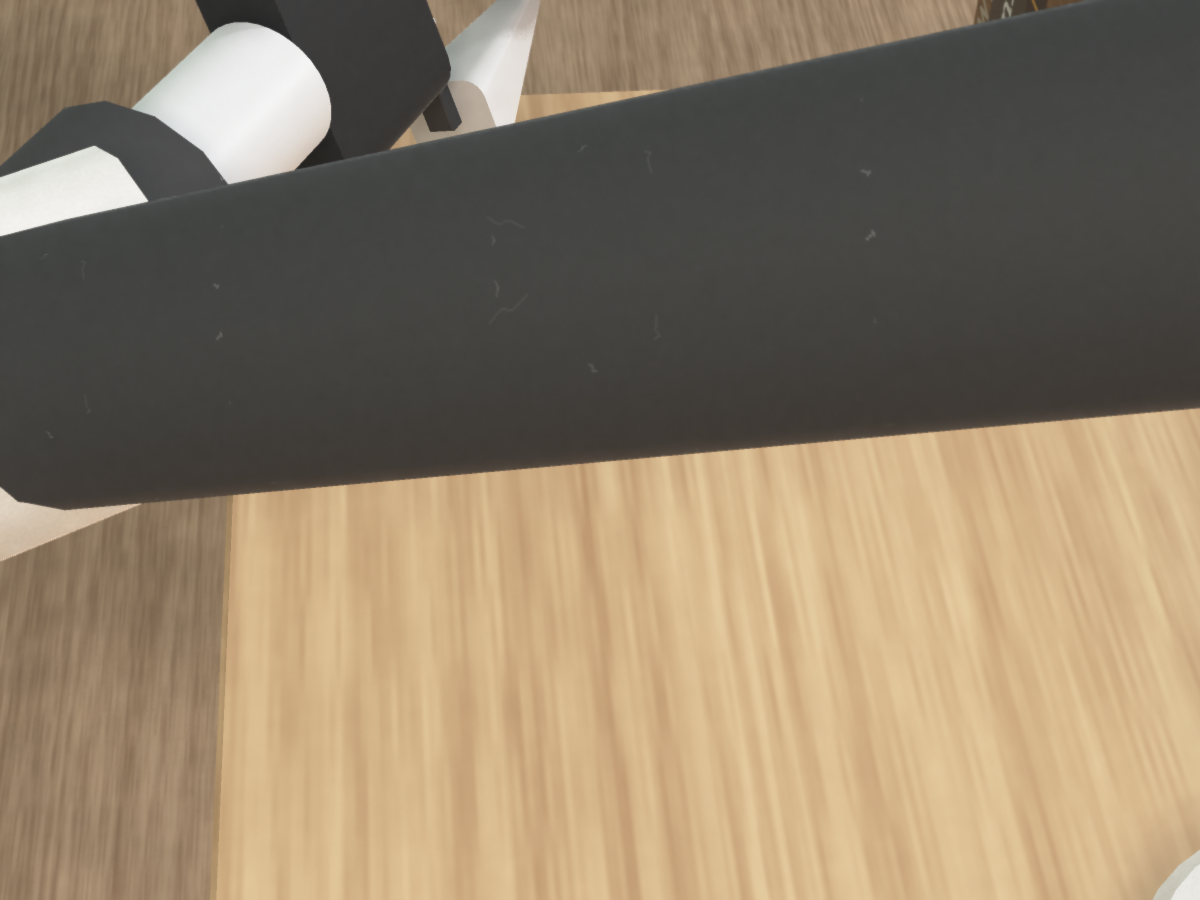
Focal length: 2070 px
Input: please estimate depth for the spot at pixel (446, 35)
(Unit: centimeters)
Output: 196.3 centimeters
Input: please estimate depth for the spot at pixel (880, 653)
(Unit: centimeters)
Output: 60.4 centimeters
Input: please estimate depth for the spot at pixel (597, 451)
(Unit: centimeters)
Output: 36.4 centimeters
